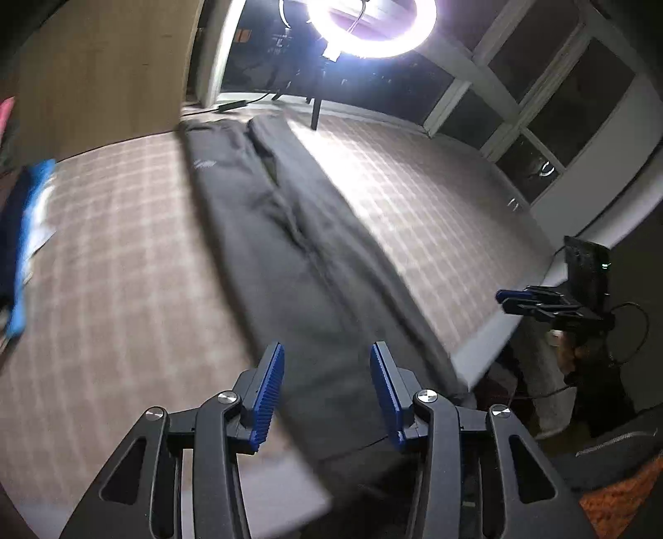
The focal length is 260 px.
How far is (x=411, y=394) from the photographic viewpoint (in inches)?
3.07

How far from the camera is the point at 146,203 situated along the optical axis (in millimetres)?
261

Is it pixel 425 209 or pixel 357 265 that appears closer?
pixel 357 265

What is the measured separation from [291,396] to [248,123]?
47.1 cm

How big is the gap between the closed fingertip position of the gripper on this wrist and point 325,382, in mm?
122

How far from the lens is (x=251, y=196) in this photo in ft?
1.043

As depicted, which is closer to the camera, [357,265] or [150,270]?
[150,270]

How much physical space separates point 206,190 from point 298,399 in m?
0.274

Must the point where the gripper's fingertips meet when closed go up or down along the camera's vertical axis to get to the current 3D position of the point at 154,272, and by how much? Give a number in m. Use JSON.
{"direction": "up", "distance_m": 0.041}

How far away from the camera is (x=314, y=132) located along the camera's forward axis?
497mm

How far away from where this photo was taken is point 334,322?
27.1 cm

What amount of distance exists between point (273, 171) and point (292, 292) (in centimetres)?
20.8

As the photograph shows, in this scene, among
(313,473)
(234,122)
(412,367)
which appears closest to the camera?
(313,473)

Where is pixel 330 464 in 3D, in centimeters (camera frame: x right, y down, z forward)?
(0.1, 17.5, 19.3)

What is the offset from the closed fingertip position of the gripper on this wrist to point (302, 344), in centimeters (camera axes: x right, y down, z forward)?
(-2.7, 3.1, 11.6)

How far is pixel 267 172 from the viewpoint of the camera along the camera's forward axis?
0.366 meters

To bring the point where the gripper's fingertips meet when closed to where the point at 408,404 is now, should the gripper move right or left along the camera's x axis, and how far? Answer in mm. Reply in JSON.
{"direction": "right", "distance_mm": 26}

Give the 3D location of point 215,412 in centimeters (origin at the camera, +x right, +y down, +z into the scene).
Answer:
(-3.5, 4.1, 6.5)

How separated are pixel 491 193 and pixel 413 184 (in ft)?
1.695

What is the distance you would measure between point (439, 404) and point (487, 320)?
41.1 centimetres

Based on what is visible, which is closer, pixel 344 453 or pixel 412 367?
pixel 344 453

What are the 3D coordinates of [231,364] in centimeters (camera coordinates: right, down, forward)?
(-9.1, 8.0, 21.5)

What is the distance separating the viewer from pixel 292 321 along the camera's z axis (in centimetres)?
25.6

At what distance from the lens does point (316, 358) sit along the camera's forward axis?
0.244m

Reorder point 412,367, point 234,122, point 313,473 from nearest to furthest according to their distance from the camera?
point 313,473
point 412,367
point 234,122

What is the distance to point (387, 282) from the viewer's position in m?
0.329

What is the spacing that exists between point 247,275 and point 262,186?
0.475ft
